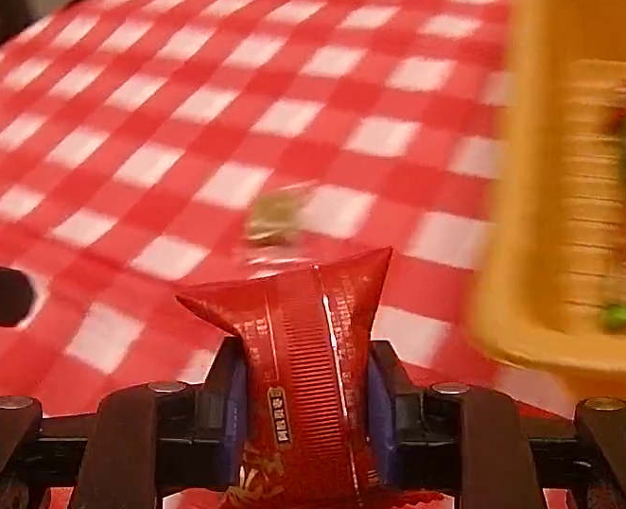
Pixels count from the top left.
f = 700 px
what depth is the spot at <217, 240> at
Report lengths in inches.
About 12.4 in

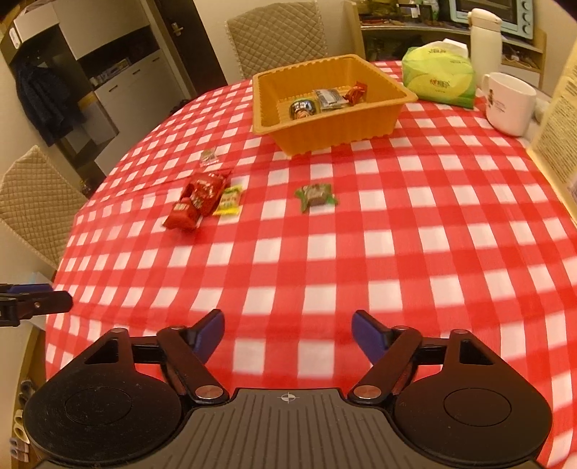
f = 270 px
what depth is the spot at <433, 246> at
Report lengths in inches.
About 9.0 in

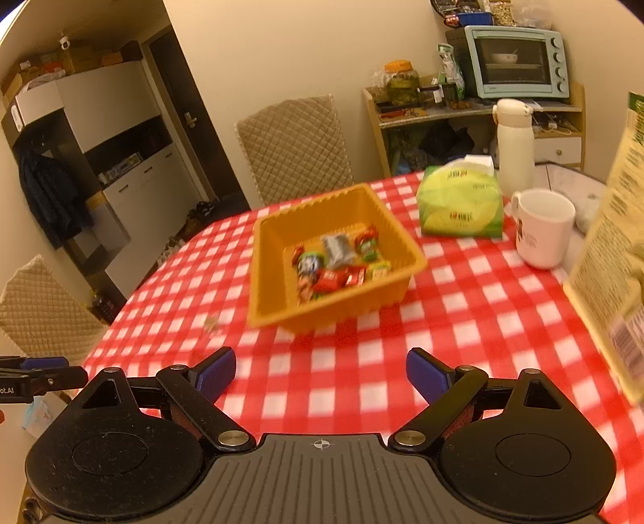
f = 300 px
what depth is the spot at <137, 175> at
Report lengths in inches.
About 87.1 in

